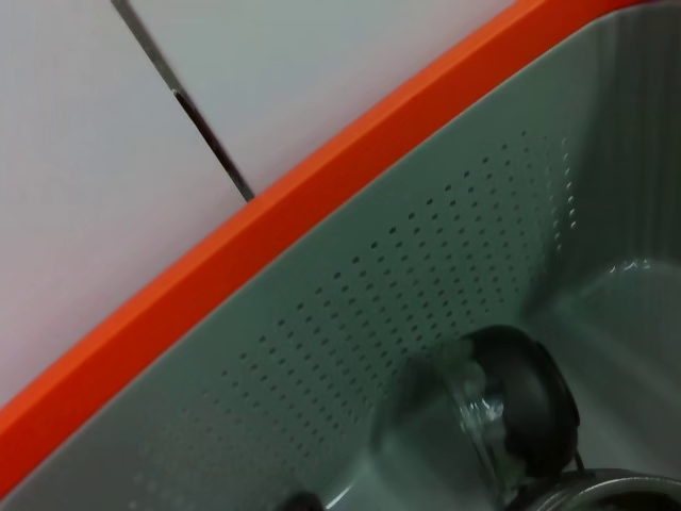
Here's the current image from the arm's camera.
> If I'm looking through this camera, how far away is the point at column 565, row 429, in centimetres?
It's 28.0 centimetres away.
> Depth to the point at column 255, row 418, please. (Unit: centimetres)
27.9 centimetres.
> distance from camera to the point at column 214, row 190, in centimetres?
25.0 centimetres.
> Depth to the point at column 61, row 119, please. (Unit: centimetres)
Maybe 21.1 centimetres.
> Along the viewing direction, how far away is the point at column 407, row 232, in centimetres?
27.4 centimetres.
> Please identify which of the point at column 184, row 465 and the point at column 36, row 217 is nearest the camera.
The point at column 36, row 217 is in front.
